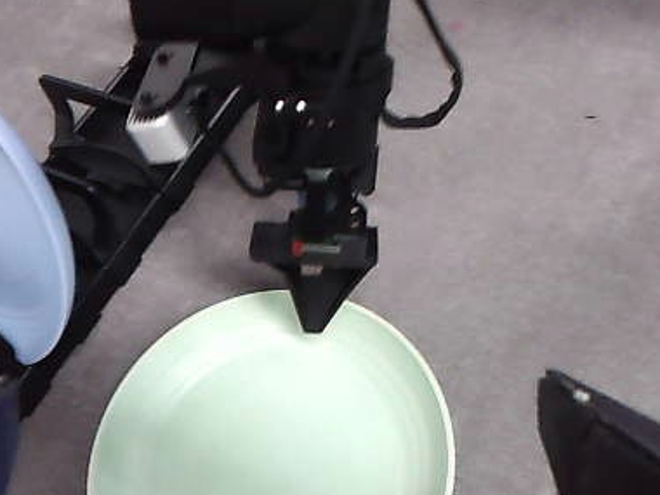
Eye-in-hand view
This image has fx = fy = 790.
What's the approach distance from the fingertips to the plate at [270, 483]?
Answer: 25.2 centimeters
The plate at [270, 483], left or right of the fingertips, and how much?
Answer: Left: 0.6 centimeters
Which direction, up or down in its own view, must the hand go to point right at the plate at [270, 483]?
Answer: Down
